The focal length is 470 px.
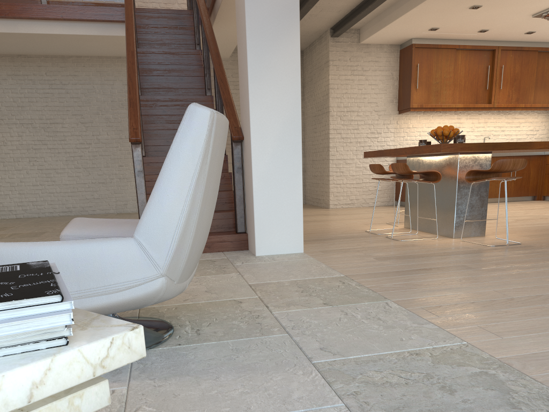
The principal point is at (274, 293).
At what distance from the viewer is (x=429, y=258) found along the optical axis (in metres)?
3.83

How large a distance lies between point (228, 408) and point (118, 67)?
897cm

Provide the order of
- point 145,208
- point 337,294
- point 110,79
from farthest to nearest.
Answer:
point 110,79 > point 337,294 > point 145,208

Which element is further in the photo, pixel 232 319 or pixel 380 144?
pixel 380 144

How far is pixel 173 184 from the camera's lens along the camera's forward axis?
68.4 inches

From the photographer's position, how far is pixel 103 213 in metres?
9.27

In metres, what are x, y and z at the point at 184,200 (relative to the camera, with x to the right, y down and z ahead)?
(-0.34, -0.35, 1.76)

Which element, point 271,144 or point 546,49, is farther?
point 546,49

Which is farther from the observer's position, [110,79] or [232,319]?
[110,79]

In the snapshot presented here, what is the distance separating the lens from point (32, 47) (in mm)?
7874

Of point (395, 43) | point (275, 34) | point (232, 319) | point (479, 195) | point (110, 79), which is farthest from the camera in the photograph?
point (110, 79)

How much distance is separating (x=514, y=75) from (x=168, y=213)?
9.02 m

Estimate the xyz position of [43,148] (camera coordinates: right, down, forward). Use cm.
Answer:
(-433, -270, 875)

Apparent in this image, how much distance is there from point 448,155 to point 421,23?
3.62 meters

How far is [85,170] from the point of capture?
902 centimetres

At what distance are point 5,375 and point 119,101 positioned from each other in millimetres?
9424

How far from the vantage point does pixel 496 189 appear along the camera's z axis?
8758 mm

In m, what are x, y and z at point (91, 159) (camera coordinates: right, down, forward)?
(-3.51, -2.57, 8.99)

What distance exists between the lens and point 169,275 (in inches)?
71.8

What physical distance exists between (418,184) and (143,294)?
4.34 m

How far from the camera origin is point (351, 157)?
8.58m

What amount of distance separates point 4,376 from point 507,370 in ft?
5.42

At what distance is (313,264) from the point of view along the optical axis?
147 inches
